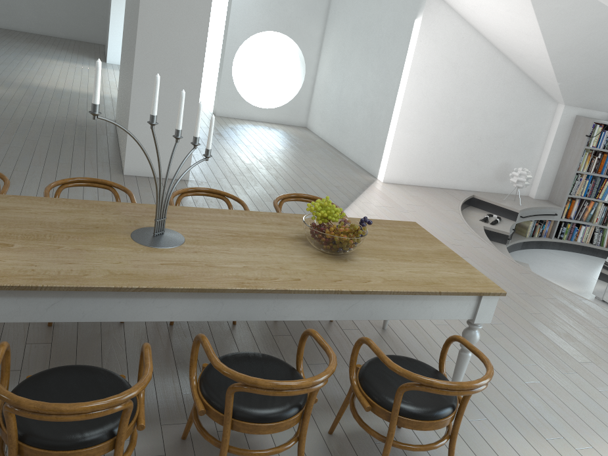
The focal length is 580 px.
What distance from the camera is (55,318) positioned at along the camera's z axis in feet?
7.89

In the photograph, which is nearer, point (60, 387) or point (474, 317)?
point (60, 387)

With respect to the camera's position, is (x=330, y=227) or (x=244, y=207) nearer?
(x=330, y=227)

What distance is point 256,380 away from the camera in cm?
211

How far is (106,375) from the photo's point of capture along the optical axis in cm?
234

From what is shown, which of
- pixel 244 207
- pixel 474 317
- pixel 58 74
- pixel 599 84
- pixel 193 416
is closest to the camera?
pixel 193 416

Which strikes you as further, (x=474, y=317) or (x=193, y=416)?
(x=474, y=317)

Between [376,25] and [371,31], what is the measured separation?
0.55 ft

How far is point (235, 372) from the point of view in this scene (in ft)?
6.99

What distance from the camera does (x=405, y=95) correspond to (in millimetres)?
7754

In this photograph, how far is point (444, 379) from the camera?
278cm

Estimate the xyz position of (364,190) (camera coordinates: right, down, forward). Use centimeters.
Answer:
(79, -48, 756)

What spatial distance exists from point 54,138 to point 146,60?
197cm

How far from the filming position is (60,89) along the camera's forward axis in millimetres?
10039

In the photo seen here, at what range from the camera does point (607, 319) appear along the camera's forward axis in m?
5.10

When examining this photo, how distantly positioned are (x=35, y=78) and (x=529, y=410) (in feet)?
33.0

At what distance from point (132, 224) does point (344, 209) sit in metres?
3.85

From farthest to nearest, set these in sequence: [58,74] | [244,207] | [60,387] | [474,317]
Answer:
[58,74] > [244,207] > [474,317] > [60,387]

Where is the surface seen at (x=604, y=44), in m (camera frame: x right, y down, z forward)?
(3.51, -2.14, 6.70)

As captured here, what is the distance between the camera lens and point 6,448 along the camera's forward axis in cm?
256

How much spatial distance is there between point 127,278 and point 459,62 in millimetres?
6550

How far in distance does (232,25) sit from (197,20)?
4.21 metres

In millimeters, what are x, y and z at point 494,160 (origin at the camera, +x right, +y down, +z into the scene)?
(2846, -1006, 8636)
